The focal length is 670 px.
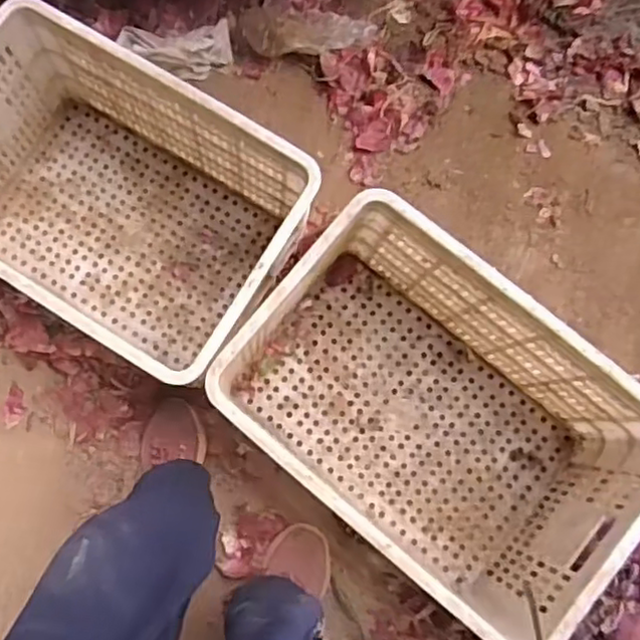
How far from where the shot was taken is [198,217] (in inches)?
45.01

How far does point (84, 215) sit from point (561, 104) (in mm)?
845

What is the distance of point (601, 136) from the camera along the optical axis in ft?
3.981

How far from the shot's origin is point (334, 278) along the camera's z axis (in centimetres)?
113.4

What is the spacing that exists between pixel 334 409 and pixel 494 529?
0.310 metres

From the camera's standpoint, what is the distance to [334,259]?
1119 millimetres

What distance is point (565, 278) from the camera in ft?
3.820

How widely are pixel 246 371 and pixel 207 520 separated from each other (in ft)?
0.925

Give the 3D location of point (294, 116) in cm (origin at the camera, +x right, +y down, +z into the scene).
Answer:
(-4.6, -36.3, 118.7)

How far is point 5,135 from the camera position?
40.82 inches

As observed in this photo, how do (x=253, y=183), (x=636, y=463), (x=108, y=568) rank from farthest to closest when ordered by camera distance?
(x=253, y=183) → (x=636, y=463) → (x=108, y=568)

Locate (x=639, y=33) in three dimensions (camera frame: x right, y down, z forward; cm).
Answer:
(56.6, -51.4, 126.0)

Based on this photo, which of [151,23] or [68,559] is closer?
[68,559]

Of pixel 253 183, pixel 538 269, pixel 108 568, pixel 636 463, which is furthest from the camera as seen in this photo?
pixel 538 269

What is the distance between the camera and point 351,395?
1.114m

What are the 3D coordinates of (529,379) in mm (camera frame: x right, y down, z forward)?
(317, 90, 1075)

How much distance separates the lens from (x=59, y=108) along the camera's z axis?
3.685 feet

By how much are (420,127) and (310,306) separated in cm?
36.8

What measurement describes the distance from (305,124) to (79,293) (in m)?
0.494

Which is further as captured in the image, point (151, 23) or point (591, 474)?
point (151, 23)

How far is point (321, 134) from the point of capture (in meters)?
1.179

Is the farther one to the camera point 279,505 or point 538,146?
point 538,146

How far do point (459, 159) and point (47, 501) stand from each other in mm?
902
